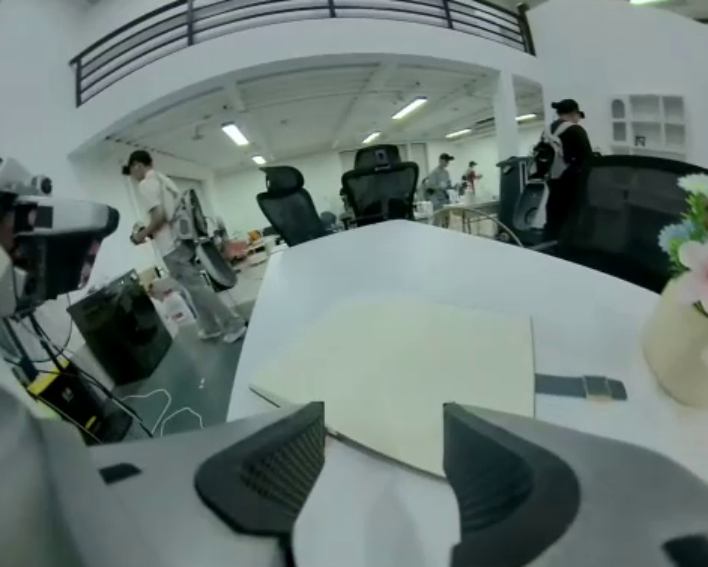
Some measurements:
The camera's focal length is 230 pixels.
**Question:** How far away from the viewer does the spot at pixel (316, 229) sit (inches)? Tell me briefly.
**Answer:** Along the camera's viewing axis, the spot at pixel (316, 229) is 54.4 inches out.

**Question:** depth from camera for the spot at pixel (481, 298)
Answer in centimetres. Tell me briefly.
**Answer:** The estimated depth of the spot at pixel (481, 298) from the camera is 30.2 centimetres.

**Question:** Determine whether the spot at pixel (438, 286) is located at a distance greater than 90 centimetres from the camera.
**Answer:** No

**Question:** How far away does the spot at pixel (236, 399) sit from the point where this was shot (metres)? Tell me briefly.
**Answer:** The camera is separated from the spot at pixel (236, 399) by 0.230 metres.

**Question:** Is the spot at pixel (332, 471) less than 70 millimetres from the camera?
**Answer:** No

